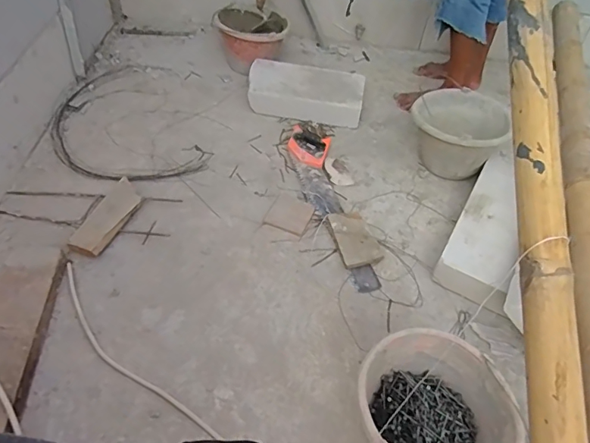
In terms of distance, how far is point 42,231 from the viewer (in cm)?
100.6

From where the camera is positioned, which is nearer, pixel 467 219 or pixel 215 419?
pixel 215 419

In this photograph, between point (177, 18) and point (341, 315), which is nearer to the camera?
point (341, 315)

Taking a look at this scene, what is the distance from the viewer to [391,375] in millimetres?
776

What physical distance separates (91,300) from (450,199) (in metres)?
0.870

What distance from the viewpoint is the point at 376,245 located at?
1023 mm

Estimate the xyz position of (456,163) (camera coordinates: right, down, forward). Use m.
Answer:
(0.417, -0.149, 1.148)

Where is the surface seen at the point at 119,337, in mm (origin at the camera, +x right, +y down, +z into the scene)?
(-331, 218, 861)

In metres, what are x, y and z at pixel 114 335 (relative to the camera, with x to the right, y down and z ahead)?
(-0.340, 0.216, 0.863)

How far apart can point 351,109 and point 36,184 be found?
0.834 meters

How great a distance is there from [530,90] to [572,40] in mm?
986

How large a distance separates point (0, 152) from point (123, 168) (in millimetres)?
258

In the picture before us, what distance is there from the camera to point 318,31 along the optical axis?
1.597m

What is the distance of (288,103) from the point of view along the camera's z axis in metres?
1.301

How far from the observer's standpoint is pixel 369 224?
1.084m

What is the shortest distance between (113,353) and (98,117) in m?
0.719

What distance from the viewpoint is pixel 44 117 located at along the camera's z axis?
1183 millimetres

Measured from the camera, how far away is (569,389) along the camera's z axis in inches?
14.75

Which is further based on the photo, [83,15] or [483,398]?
[83,15]

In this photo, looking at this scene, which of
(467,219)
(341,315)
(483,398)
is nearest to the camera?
(483,398)

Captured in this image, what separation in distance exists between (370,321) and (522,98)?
588mm

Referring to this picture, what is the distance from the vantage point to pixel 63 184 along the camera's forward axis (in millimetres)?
1091

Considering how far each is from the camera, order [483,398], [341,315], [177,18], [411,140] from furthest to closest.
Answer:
[177,18] > [411,140] > [341,315] > [483,398]
